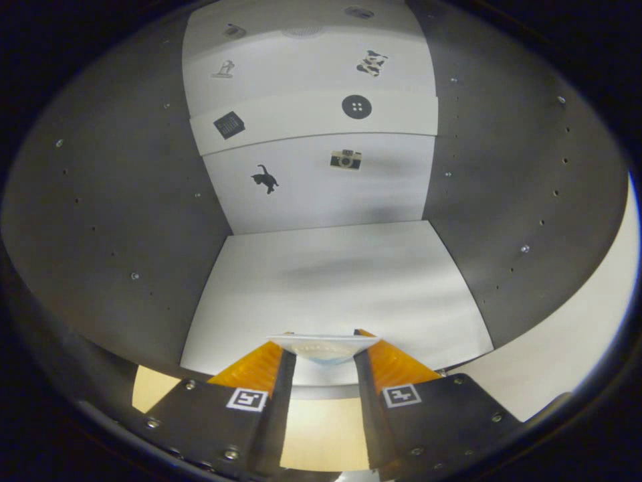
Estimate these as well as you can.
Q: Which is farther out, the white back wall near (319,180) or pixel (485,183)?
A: white back wall near (319,180)
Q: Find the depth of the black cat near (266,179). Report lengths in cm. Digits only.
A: 31.5
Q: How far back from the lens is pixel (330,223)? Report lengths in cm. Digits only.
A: 37.2
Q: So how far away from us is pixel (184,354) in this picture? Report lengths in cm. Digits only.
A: 17.8
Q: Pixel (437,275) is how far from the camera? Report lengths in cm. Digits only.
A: 24.3
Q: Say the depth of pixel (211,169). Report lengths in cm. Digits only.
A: 29.6
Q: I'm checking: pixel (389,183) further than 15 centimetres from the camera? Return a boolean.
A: True
